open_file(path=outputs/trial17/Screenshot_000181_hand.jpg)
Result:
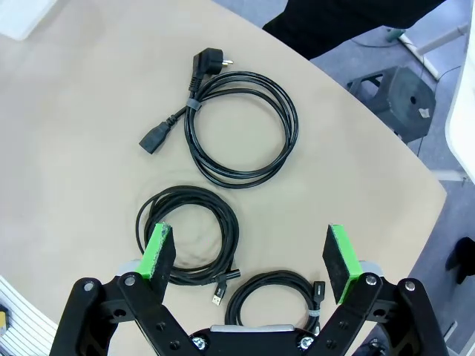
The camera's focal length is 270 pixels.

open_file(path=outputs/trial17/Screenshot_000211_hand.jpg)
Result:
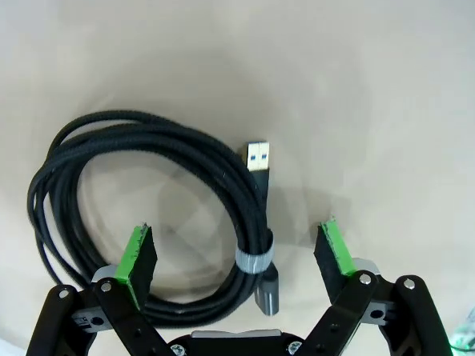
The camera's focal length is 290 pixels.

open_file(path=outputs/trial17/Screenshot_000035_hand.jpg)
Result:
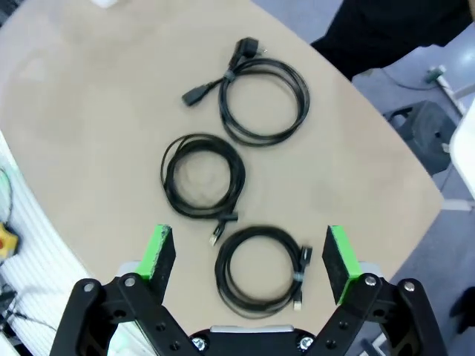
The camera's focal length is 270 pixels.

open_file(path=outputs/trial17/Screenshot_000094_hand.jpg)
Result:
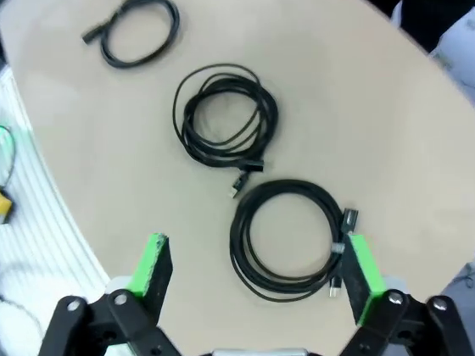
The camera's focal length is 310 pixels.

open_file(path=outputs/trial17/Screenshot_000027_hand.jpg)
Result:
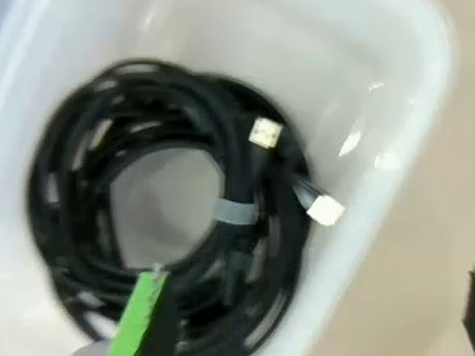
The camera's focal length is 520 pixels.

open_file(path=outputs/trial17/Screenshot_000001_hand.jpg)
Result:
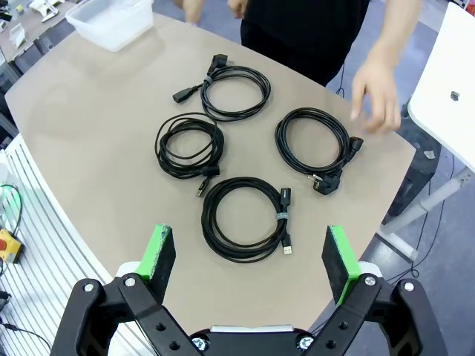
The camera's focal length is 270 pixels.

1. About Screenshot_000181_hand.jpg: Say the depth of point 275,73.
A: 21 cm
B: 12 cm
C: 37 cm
C
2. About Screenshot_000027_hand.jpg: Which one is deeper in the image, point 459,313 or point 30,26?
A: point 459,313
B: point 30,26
A
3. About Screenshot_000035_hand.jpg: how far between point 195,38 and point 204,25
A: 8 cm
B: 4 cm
B
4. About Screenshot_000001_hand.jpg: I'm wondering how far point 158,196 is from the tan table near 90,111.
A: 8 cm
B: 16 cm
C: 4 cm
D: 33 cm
D
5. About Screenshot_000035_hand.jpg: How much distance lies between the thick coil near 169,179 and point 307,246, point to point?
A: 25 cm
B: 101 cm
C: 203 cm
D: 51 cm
A
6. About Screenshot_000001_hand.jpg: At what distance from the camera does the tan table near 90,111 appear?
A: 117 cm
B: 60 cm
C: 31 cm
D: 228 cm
B
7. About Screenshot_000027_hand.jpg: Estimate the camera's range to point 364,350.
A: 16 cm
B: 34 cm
B
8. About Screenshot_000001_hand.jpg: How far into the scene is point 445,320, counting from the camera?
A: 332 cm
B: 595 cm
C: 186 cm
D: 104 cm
D
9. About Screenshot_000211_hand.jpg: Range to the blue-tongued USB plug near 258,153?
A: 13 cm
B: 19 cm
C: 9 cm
A
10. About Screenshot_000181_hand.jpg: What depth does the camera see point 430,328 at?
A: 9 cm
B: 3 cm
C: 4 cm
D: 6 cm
D
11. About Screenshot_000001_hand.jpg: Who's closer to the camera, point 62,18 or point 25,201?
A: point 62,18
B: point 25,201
B
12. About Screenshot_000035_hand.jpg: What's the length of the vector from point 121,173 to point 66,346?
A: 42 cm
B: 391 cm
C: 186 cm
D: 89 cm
A
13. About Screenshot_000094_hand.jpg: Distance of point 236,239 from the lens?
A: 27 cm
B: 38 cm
B
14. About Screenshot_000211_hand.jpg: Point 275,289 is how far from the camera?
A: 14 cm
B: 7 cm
A
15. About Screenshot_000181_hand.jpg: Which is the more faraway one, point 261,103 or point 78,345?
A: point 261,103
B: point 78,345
A
